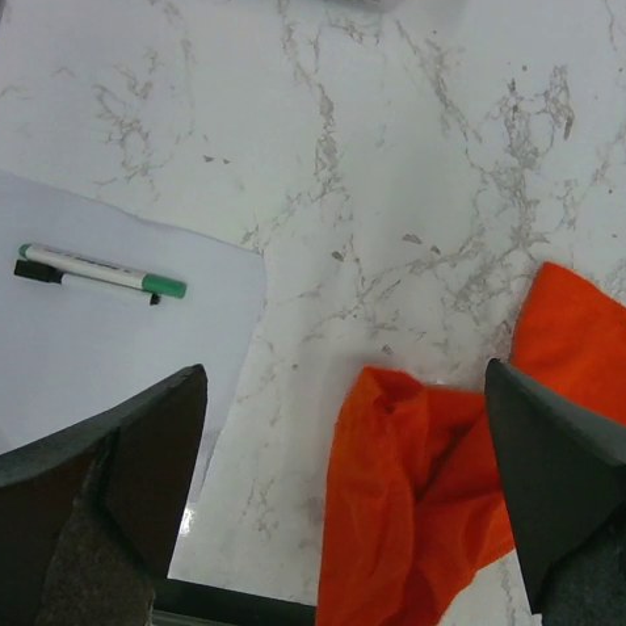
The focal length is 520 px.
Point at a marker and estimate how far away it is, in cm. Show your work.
Location: (67, 261)
Edge pixels: (19, 250), (184, 292)
Span in pixels = sqrt((184 - 19)^2 + (292 - 250)^2) = 170 px
Actual span: about 12.4 cm
Depth = focal length * actual span / span in pixels = 520 * 12.4 / 170 = 37.9 cm
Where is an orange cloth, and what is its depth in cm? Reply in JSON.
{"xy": [416, 517], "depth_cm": 39.0}
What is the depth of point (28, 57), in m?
0.385
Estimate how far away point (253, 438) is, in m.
0.407
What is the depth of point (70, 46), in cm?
38.7
